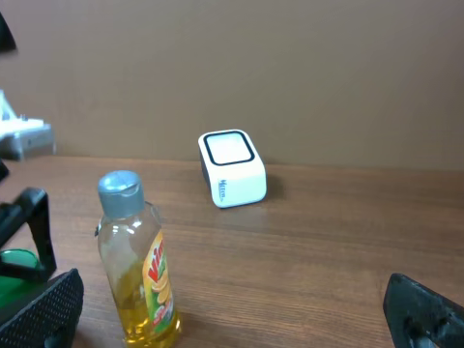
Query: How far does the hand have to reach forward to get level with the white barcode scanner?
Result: 38.5 centimetres
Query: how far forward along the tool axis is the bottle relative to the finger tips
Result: 11.5 centimetres
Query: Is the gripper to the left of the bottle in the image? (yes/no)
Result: no
